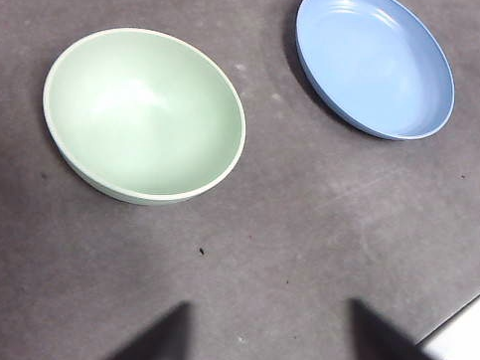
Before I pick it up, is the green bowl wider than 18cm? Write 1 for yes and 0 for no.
0
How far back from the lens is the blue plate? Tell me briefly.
50.9cm from the camera.
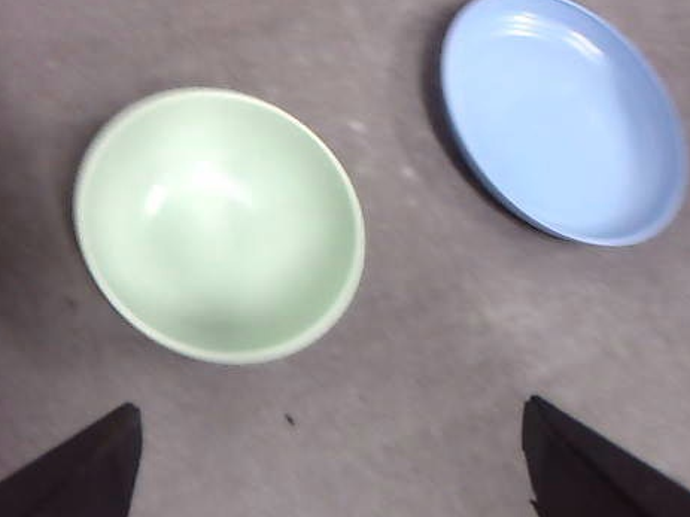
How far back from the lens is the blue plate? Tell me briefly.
49.8cm from the camera.
